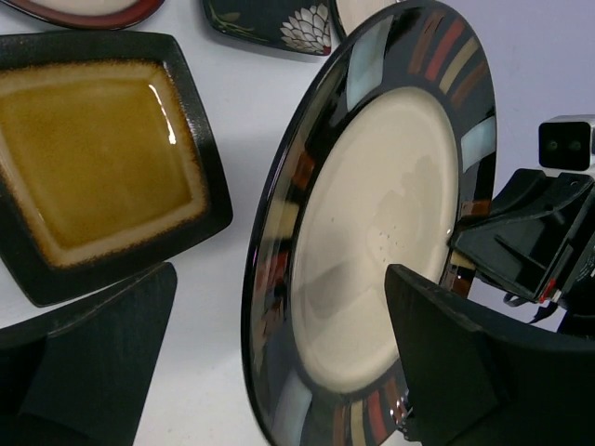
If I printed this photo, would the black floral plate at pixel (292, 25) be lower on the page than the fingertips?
No.
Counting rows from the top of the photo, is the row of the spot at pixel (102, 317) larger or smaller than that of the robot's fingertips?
Larger.
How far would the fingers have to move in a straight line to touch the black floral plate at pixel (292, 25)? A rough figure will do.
405 millimeters.
